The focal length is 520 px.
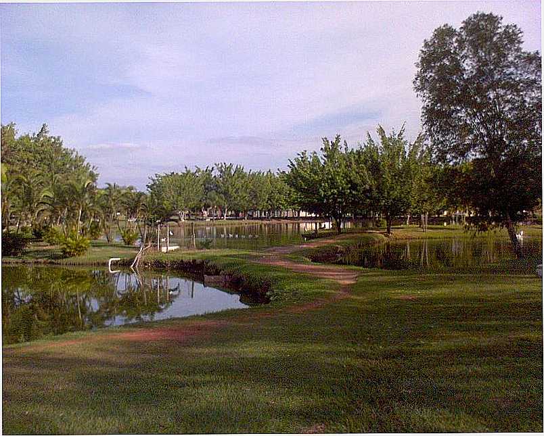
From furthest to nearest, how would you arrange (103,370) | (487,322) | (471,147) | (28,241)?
1. (28,241)
2. (471,147)
3. (487,322)
4. (103,370)

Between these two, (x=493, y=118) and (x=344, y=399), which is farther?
(x=493, y=118)

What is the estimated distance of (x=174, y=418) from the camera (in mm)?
3770

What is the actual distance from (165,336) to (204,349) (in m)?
0.95

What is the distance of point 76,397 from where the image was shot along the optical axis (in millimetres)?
4129

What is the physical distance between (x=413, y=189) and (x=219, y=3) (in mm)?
19061

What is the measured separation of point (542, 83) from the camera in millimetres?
4734

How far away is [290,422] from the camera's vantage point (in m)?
3.70

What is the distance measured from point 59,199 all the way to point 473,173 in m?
12.9

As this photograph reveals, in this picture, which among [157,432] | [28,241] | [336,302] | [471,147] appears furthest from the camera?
[28,241]

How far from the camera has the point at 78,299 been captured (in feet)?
35.6

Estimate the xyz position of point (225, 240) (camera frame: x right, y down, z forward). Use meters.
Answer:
(-2.10, 1.04, 23.67)

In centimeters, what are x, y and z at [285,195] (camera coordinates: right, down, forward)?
(98, -157, 3678)

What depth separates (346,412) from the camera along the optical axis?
3.77 m

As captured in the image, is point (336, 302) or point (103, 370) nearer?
point (103, 370)

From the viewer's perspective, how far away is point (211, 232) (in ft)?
101

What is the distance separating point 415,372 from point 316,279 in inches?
237

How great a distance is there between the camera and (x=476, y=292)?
775cm

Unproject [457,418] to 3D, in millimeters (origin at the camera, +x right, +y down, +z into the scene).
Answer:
(1314, 1417, 3695)

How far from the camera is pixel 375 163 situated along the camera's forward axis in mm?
25000

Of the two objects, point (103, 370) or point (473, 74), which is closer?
point (103, 370)

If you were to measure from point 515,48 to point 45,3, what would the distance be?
6.26 metres

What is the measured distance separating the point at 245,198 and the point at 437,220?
14169 millimetres
